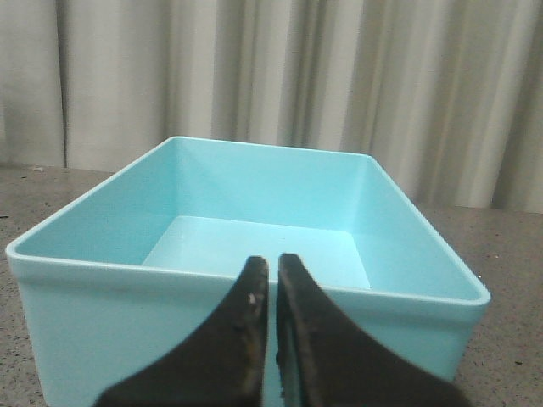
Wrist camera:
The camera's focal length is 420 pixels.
Input: Along the gripper's pointing direction, would the box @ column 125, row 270 lie beyond a 12 centimeters advance? Answer yes or no.
Output: No.
Input: Does aligning the hand with the box involve moving right? Answer yes or no.
Output: No.
